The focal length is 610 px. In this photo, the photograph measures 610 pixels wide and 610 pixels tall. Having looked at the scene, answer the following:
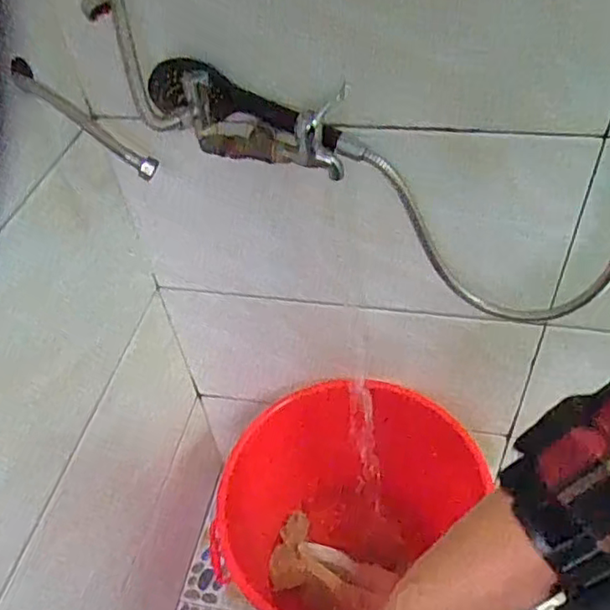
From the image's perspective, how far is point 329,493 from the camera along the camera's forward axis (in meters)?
1.192

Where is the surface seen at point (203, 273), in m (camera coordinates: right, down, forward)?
(-0.155, -0.048, 0.930)

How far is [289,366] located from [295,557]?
1.318 ft

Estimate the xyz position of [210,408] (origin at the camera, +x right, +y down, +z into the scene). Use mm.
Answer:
(-187, 205, 1209)

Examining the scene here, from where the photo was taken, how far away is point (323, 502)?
119.8 centimetres

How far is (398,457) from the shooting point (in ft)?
3.291

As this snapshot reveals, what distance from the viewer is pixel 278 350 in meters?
1.041

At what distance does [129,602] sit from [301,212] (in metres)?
0.842

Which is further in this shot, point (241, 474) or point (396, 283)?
point (241, 474)

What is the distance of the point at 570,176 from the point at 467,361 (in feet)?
1.238

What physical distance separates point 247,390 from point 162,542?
1.169 ft

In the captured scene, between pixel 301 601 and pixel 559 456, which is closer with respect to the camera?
pixel 559 456

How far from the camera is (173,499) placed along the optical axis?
47.87 inches

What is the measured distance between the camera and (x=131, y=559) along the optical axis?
3.837 feet

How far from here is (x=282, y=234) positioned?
2.720ft

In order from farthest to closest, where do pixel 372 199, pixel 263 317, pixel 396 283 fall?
pixel 263 317, pixel 396 283, pixel 372 199

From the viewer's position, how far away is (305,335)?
996mm

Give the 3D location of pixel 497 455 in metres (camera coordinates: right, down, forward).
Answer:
(0.351, 0.274, 1.113)

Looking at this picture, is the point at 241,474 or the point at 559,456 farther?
the point at 241,474

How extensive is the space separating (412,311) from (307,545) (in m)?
0.565

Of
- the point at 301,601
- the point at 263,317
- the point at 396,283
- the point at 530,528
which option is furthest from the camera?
the point at 301,601

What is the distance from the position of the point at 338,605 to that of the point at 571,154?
0.859m

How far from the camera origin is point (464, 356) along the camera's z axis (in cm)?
96.8
